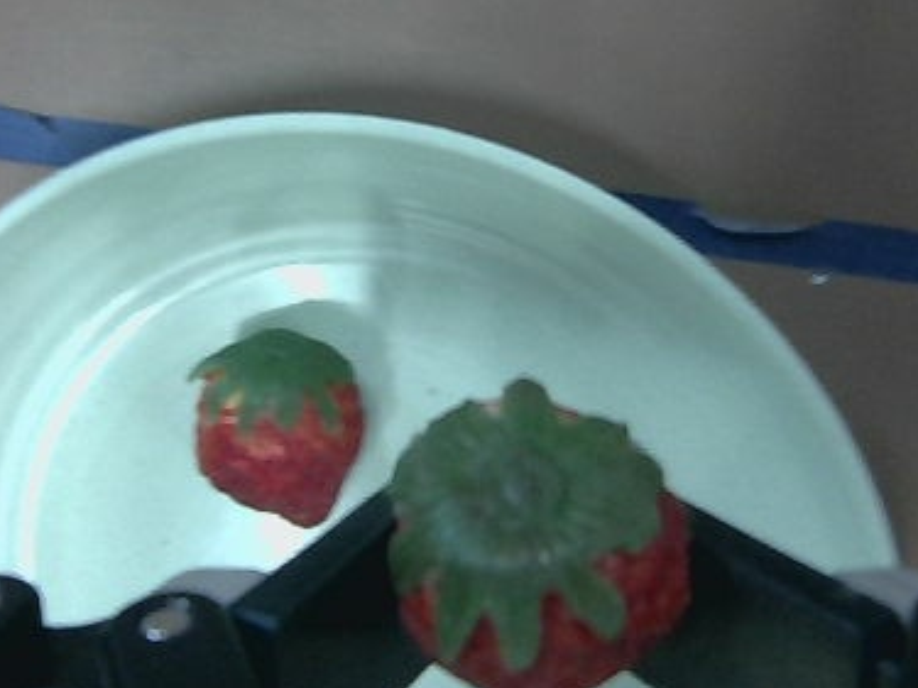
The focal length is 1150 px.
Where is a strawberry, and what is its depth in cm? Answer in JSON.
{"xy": [537, 547], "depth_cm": 12.1}
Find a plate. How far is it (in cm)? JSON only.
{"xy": [15, 434], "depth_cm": 21.8}
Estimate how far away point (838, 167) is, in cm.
20.3
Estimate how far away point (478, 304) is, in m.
0.206
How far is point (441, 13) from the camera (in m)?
0.205
